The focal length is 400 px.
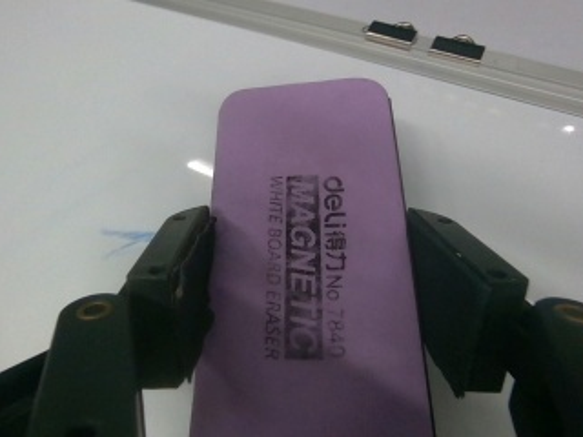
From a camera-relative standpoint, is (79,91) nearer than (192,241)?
No

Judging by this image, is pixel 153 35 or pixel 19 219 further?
pixel 153 35

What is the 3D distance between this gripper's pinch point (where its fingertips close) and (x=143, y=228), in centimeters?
5.9

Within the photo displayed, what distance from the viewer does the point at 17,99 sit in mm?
168

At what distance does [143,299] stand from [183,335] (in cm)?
1.1

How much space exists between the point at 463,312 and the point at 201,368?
0.05m

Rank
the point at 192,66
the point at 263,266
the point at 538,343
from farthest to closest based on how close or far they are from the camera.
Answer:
the point at 192,66 > the point at 263,266 > the point at 538,343

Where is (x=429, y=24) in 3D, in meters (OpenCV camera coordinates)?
(0.057, -0.081, 0.168)

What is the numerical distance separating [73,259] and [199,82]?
0.276 ft

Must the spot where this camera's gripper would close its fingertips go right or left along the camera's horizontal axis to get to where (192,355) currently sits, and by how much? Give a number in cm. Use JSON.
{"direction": "left", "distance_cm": 2.1}

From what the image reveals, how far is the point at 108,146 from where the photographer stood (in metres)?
0.15

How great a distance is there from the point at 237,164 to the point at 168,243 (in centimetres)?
2.8

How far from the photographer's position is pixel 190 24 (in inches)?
6.85

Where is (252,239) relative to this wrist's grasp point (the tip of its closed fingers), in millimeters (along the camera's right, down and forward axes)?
(-11, -4, -23)

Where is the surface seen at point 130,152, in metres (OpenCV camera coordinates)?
(-0.063, -0.026, 0.150)

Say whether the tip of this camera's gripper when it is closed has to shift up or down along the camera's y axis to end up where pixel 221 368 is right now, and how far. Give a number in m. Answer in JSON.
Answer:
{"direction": "down", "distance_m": 0.023}

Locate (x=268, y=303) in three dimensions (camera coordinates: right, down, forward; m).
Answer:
(-0.005, 0.018, 0.085)

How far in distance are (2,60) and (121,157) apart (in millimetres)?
94

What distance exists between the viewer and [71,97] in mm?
165

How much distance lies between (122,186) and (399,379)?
115 millimetres

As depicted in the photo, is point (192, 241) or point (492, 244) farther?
point (492, 244)

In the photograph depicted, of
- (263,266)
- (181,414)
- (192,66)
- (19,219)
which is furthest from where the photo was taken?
(192,66)

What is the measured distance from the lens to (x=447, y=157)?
13.6 cm

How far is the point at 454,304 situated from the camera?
7.5 centimetres

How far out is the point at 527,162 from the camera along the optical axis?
0.435ft

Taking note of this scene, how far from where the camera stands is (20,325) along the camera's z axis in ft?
0.41

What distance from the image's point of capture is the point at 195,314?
0.08 m
